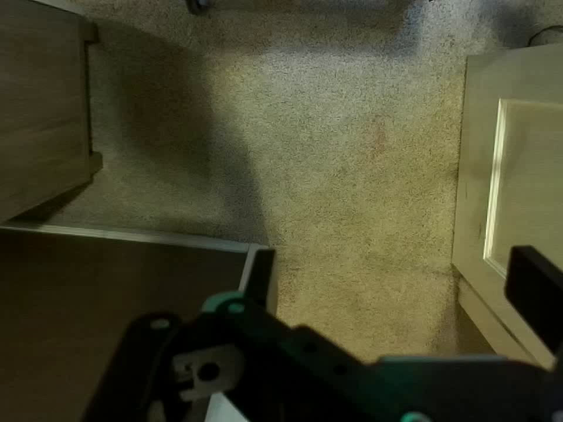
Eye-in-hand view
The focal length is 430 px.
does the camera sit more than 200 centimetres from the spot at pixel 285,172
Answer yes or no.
No
